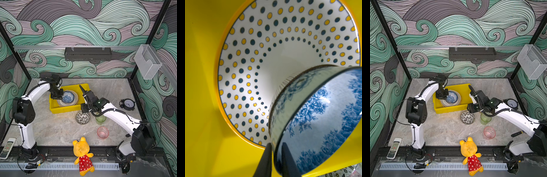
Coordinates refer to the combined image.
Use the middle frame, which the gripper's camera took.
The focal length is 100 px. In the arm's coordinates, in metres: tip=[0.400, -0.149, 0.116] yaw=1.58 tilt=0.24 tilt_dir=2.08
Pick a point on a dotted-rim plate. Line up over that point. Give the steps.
Dotted-rim plate: at (251, 61)
Spot straight below the gripper: (275, 148)
Gap right in the picture ~ -0.016 m
Gap up in the picture ~ 0.070 m
Picture right, in the arm's axes = (cos(yaw), sin(yaw)) = (cos(1.58), sin(1.58)) = (-0.009, 1.000)
Picture up, in the arm's axes = (-sin(yaw), cos(yaw)) = (-1.000, -0.009)
Move = gap right * picture right + gap up * picture up = -0.016 * (-0.009, 1.000) + 0.070 * (-1.000, -0.009) = (-0.070, -0.017) m
Goal = tip + move = (0.400, -0.149) + (-0.070, -0.017) = (0.330, -0.166) m
Length of the move = sqrt((-0.070)**2 + (-0.017)**2) = 0.072 m
Already lined up (within 0.02 m)? 0.072 >= 0.02, so no
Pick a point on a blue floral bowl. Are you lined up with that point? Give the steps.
Blue floral bowl: at (320, 119)
Spot straight below the gripper: (275, 148)
Gap right in the picture ~ 0.075 m
Gap up in the picture ~ -0.007 m, ignoring height (the point only appears above the landing spot because of the viewpoint)
Picture right, in the arm's axes = (cos(yaw), sin(yaw)) = (cos(1.58), sin(1.58)) = (-0.009, 1.000)
Picture up, in the arm's axes = (-sin(yaw), cos(yaw)) = (-1.000, -0.009)
Move = gap right * picture right + gap up * picture up = 0.075 * (-0.009, 1.000) + (-0.007) * (-1.000, -0.009) = (0.006, 0.075) m
Goal = tip + move = (0.400, -0.149) + (0.006, 0.075) = (0.406, -0.074) m
Length of the move = sqrt(0.006**2 + 0.075**2) = 0.075 m
Lined up (within 0.02 m)? 0.075 >= 0.02, so no
